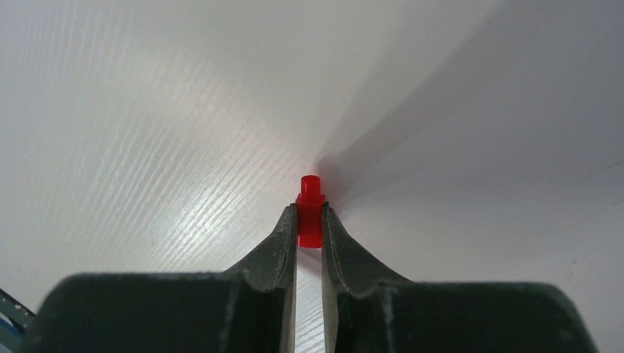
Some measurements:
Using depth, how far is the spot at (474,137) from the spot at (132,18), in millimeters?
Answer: The distance is about 156 mm.
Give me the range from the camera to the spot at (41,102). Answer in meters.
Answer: I'd estimate 0.184 m.
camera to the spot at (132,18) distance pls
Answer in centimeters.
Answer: Around 14.2 cm.
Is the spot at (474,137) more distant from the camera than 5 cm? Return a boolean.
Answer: True
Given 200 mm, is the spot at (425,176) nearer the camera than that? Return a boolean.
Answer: True
